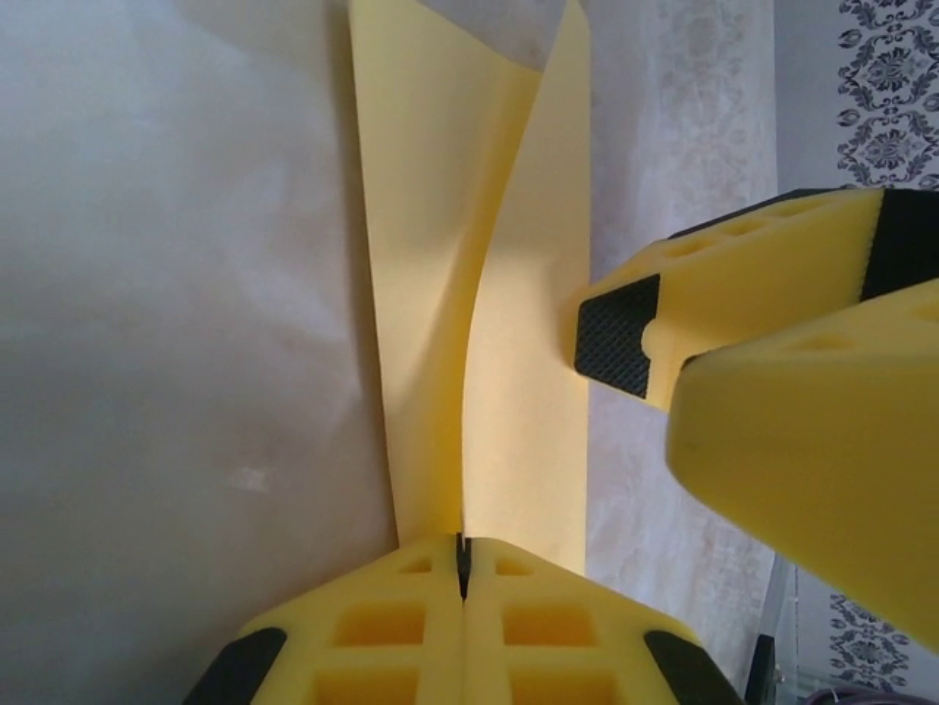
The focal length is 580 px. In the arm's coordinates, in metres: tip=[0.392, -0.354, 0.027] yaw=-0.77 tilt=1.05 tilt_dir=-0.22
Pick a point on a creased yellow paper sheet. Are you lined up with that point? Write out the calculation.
Creased yellow paper sheet: at (525, 397)
Going straight down, the gripper lands at: (422, 557)
Gap right in the picture: about 0.030 m
Gap up in the picture: about 0.026 m
Picture right, in the arm's axes = (cos(yaw), sin(yaw)) = (cos(-0.77), sin(-0.77)) = (0.718, -0.696)
Picture up, in the arm's axes = (-sin(yaw), cos(yaw)) = (0.696, 0.718)
Move = gap right * picture right + gap up * picture up = 0.030 * (0.718, -0.696) + 0.026 * (0.696, 0.718) = (0.040, -0.002) m
Goal = tip + move = (0.392, -0.354) + (0.040, -0.002) = (0.432, -0.356) m
Length of the move = sqrt(0.040^2 + (-0.002)^2) = 0.040 m
Lined up (within 0.02 m)? 0.040 >= 0.02, so no
